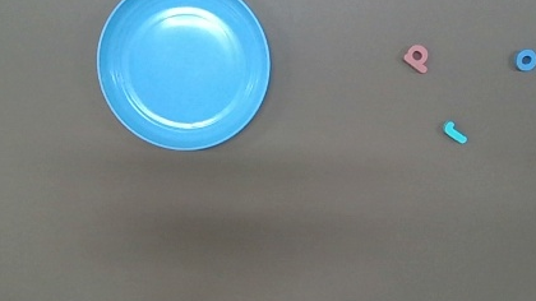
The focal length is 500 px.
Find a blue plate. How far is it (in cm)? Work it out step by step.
Location: (183, 54)
Endpoints: (107, 101), (260, 25)
Size in pixels = sqrt((260 - 107)^2 + (101 - 25)^2) = 171 px
Physical size: about 19.8 cm
Distance = focal length * physical size / size in pixels = 500 * 19.8 / 171 = 57.9 cm
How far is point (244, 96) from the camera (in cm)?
58.5
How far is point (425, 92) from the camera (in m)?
0.59
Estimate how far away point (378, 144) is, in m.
0.61
